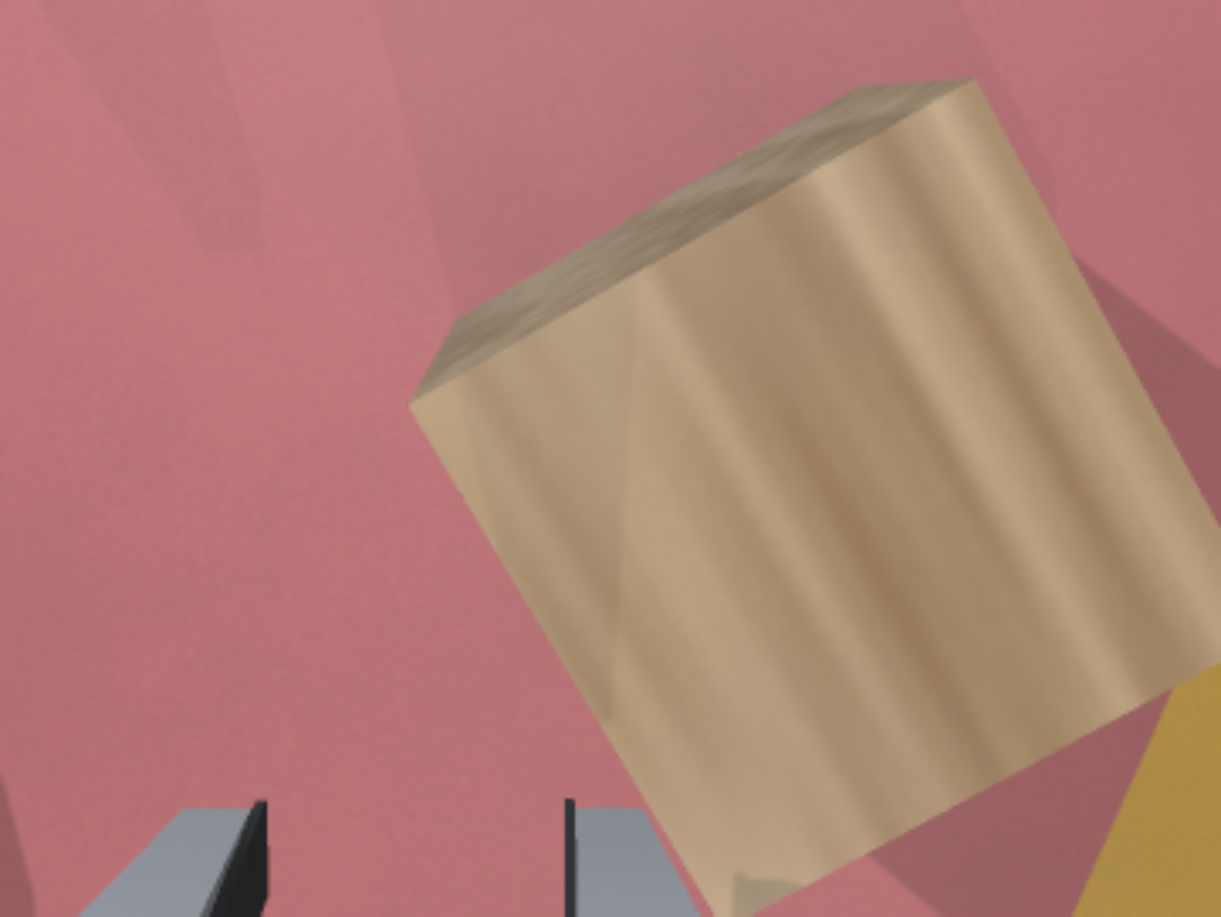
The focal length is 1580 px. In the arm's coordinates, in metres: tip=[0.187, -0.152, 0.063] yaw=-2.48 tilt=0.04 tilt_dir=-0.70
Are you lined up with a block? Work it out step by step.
Block: pixel (833, 488)
Spot straight below the gripper: (471, 589)
Error right in the image ≈ 0.025 m
Error up in the image ≈ 0.020 m
Image right, in the arm's axes = (cos(yaw), sin(yaw)) = (cos(-2.48), sin(-2.48)) = (-0.789, -0.614)
Image up, in the arm's axes = (-sin(yaw), cos(yaw)) = (0.614, -0.789)
Move = error right × image right + error up × image up = 0.025 × (-0.789, -0.614) + 0.020 × (0.614, -0.789) = (-0.007, -0.031) m
Target = tip + move = (0.187, -0.152) + (-0.007, -0.031) = (0.180, -0.183) m
Length of the move = √((-0.007)² + (-0.031)²) = 0.032 m
Lined up (within 0.02 m)? 0.032 ≥ 0.02, so no
